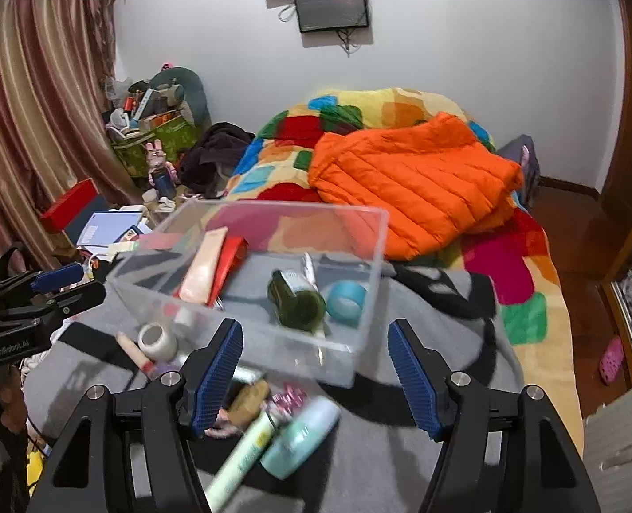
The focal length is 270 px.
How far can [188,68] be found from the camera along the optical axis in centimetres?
142.8

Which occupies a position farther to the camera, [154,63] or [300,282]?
[154,63]

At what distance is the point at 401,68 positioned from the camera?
4.193 ft

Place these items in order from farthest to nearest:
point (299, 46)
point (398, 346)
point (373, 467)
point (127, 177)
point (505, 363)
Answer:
point (127, 177)
point (299, 46)
point (505, 363)
point (373, 467)
point (398, 346)

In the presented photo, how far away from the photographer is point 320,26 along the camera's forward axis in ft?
3.702

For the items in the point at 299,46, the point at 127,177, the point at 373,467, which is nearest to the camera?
the point at 373,467

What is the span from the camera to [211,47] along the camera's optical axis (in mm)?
1319

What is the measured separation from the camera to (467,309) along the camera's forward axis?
23.0cm

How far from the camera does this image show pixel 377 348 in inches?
9.10

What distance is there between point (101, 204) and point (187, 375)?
1.299 m

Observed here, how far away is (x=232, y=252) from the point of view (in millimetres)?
316

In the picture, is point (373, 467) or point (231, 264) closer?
point (373, 467)

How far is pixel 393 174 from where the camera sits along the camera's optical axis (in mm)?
508

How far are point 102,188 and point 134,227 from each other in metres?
1.149

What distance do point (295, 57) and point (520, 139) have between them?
1454 mm

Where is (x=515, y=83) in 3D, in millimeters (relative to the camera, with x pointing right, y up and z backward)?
(1226, 1063, -1084)

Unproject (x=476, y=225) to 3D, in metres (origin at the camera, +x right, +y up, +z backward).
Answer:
(0.315, 0.060, -0.468)

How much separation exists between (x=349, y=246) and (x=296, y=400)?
177 mm

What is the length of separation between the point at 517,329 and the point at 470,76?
1.559 metres

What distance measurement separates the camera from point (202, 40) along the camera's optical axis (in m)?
1.280

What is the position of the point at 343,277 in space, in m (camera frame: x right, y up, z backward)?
(0.030, -0.023, -0.302)

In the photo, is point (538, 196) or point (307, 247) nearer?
point (307, 247)

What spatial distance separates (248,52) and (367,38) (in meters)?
0.739
